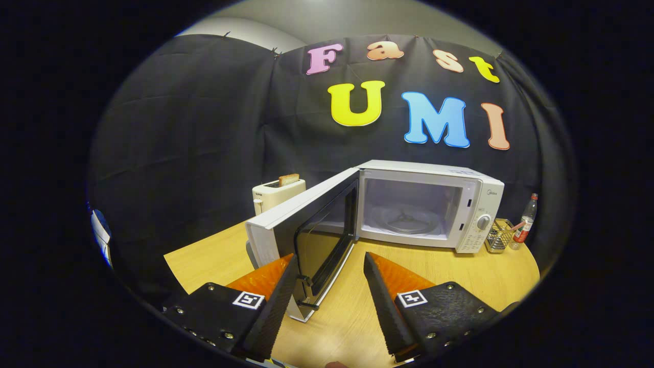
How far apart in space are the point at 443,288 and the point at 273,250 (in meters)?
0.130

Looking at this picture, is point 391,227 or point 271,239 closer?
point 271,239

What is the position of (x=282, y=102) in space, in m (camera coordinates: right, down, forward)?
(-0.296, -0.597, 0.836)

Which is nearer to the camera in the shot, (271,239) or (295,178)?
(271,239)

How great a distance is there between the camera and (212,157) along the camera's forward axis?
0.667 m

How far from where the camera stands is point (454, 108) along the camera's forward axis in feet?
1.758

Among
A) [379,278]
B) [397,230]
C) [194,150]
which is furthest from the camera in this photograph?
[194,150]

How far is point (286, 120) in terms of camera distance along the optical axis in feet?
2.848

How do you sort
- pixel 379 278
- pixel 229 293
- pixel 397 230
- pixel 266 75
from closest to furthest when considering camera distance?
pixel 229 293 < pixel 379 278 < pixel 397 230 < pixel 266 75

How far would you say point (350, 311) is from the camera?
0.227 metres

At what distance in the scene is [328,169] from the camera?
2.841 feet

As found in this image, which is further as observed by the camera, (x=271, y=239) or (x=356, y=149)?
(x=356, y=149)

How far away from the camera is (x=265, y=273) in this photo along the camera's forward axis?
10.2cm

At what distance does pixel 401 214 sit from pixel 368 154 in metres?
0.384

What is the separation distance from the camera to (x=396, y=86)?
24.82 inches

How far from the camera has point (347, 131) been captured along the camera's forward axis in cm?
78.5

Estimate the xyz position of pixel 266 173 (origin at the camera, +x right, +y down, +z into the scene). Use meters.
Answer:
(-0.409, -0.122, 0.983)

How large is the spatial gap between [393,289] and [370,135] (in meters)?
0.778

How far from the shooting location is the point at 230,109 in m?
0.674

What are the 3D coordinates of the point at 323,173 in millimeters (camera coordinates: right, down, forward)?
(-47, -103, 876)

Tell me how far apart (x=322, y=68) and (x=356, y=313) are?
4.009ft

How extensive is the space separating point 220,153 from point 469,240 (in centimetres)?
106.7

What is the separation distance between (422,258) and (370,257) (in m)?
0.330
